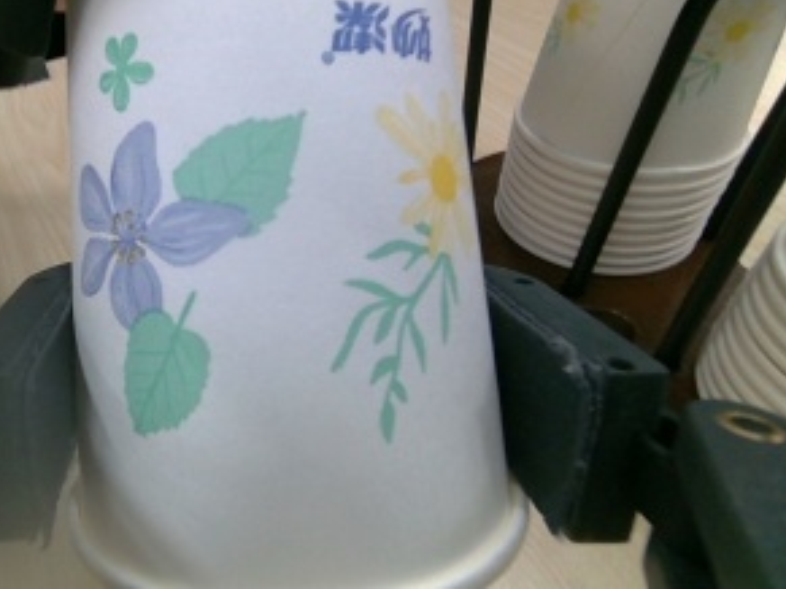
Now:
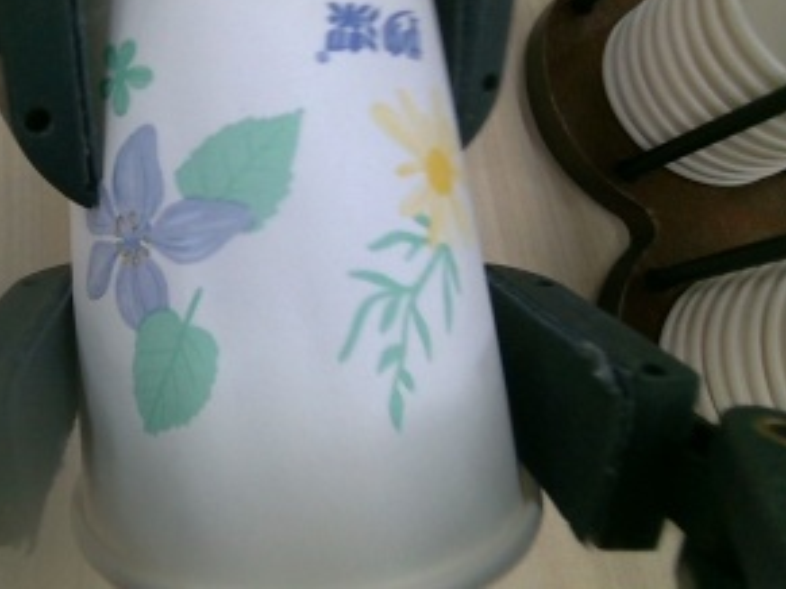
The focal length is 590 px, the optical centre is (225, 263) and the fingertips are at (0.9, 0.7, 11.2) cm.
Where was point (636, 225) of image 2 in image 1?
[615, 325]
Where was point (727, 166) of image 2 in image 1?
[648, 250]
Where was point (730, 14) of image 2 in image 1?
[550, 156]
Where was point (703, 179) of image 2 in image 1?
[639, 270]
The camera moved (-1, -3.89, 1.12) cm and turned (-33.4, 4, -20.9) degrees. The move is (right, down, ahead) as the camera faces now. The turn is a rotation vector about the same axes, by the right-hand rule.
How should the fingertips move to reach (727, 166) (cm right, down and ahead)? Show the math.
Same point in image 1: (648, 250)
Lens distortion: small
Without the rotation = (648, 250) rotated by (33.4, -4, 20.9) degrees = (673, 50)
Parallax in y = 50 - 166 = -116 px
Pixels from centre = 50 - 263 = -213 px
Depth = (focal length · move down - pixels from centre · move ahead) / parallax = (590 · (-3.89) - (-213) · 1.12) / (-116) = (-2295.1 - (-238.56)) / (-116) = -2056.54 / (-116) = 17.7 cm
Right of the camera ≈ 15.2 cm
Down from the camera ≈ -3.0 cm
Offset = (right, down, depth) - fingertips = (15.2, -3.0, 17.7) - (0.9, 0.7, 11.2) = (14.3, -3.7, 6.5) cm
Is that point where the fingertips would close? no
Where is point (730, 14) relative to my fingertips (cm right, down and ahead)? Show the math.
Same point in image 1: (550, 156)
Lens distortion: small
Without the rotation = (550, 156) rotated by (33.4, -4, 20.9) degrees = (663, -103)
Parallax in y = -103 - 14 = -117 px
Pixels from centre = -103 - 263 = -366 px
Depth = (focal length · move down - pixels from centre · move ahead) / parallax = (590 · (-3.89) - (-366) · 1.12) / (-117) = (-2295.1 - (-409.92)) / (-117) = -1885.18 / (-117) = 16.1 cm
Right of the camera = (x - centre x) · depth / focal length = (730 - 225) · 16.1 / 590 = 13.8 cm
Down from the camera = (y - centre y) · depth / focal length = (14 - 263) · 16.1 / 590 = -6.8 cm
Offset = (right, down, depth) - fingertips = (13.8, -6.8, 16.1) - (0.9, 0.7, 11.2) = (12.9, -7.5, 4.9) cm
Is that point where the fingertips would close? no
